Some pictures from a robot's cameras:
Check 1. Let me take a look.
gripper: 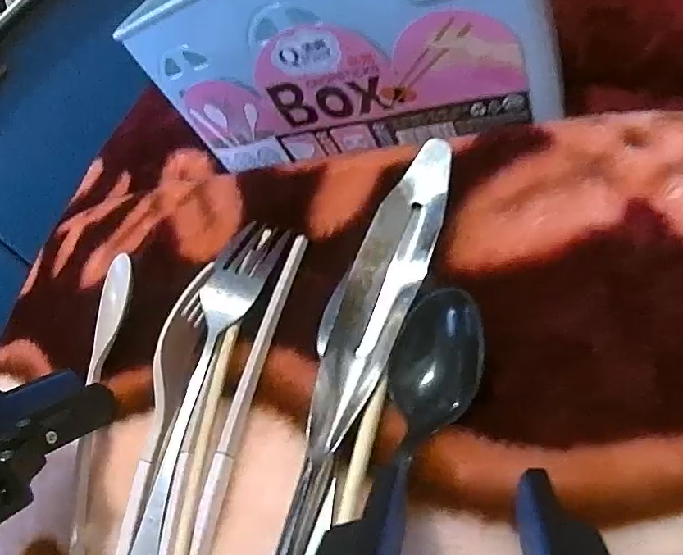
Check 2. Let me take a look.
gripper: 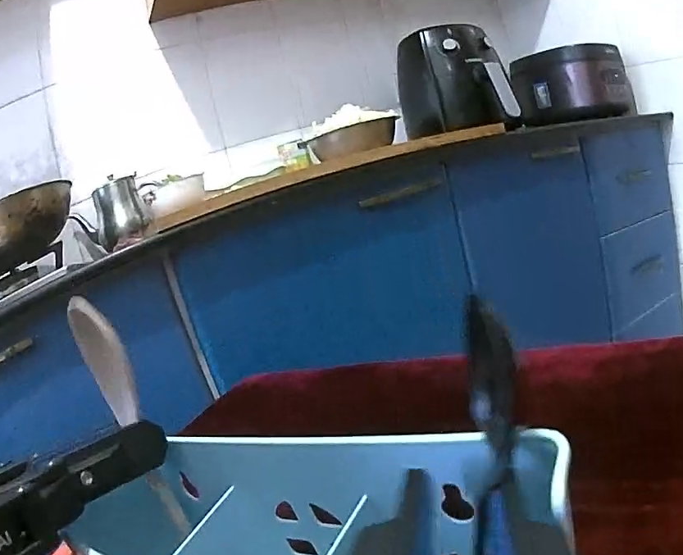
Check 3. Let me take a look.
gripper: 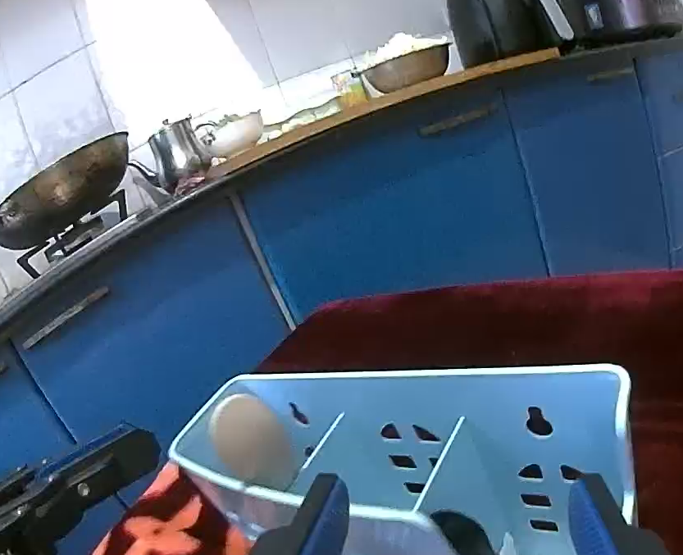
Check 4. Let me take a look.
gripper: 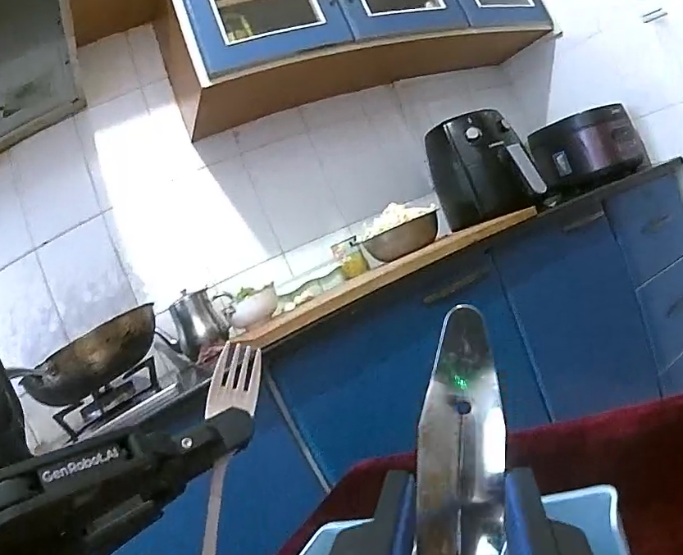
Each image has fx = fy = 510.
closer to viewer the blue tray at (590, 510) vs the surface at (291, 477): The blue tray at (590, 510)
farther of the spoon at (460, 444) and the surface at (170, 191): The surface at (170, 191)
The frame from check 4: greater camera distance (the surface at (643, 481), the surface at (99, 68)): The surface at (99, 68)
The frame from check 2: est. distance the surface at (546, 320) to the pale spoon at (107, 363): 0.922 m
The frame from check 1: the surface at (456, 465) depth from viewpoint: 0.126 m
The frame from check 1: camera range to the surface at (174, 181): 0.346 m
